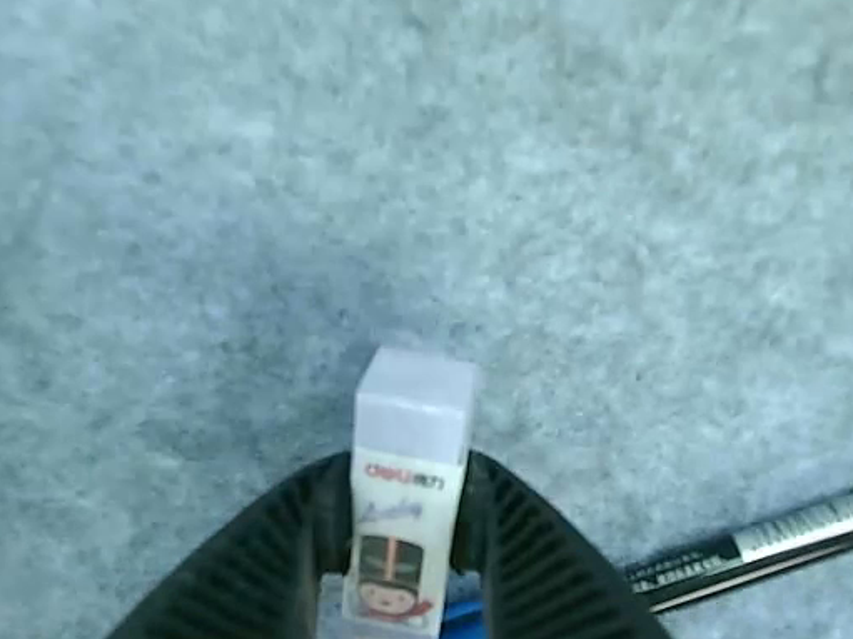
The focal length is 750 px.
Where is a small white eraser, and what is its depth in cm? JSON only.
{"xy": [411, 419], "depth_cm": 11.2}
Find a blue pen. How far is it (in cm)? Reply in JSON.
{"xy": [823, 523], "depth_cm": 14.2}
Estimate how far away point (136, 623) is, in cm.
8.5
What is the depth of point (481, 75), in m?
0.117
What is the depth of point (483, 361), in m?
0.138
